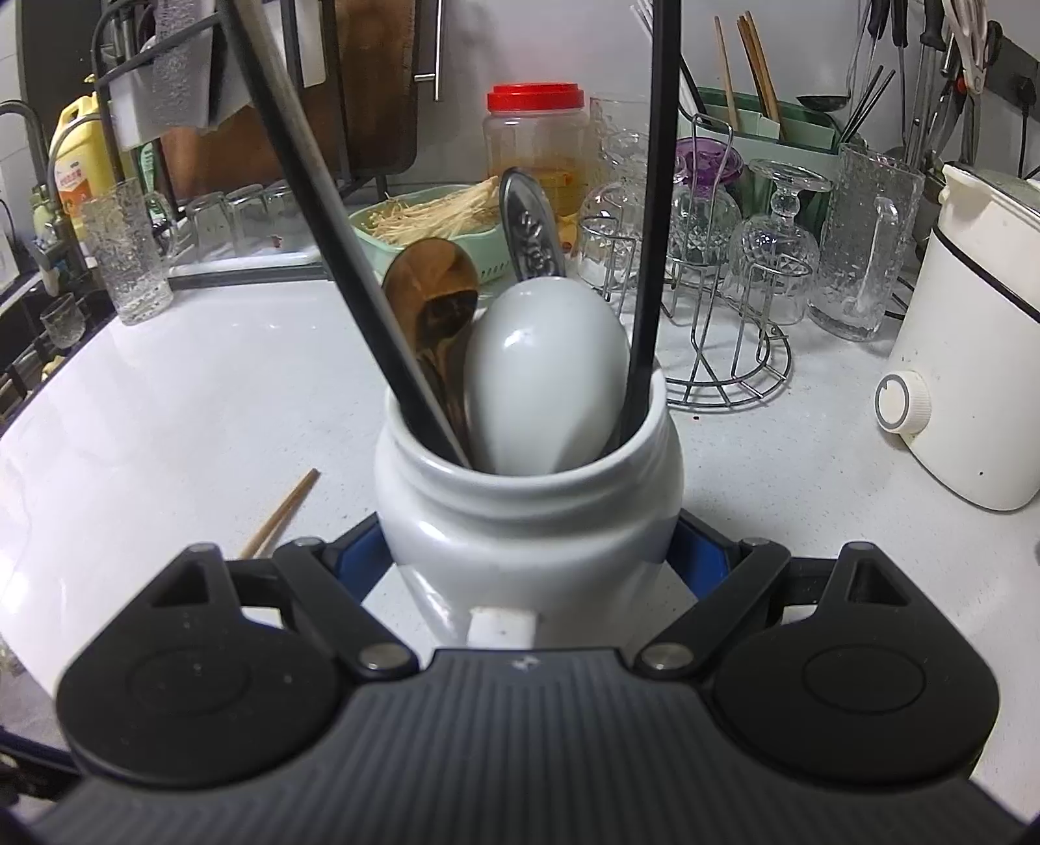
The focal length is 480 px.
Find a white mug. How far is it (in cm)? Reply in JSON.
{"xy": [507, 561], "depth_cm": 8.4}
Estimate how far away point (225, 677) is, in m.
0.045
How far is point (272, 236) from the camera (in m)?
0.450
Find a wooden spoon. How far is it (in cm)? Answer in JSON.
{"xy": [431, 283], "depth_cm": 10.3}
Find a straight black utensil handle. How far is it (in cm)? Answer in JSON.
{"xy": [648, 344], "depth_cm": 10.0}
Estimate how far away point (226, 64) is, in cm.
30.8
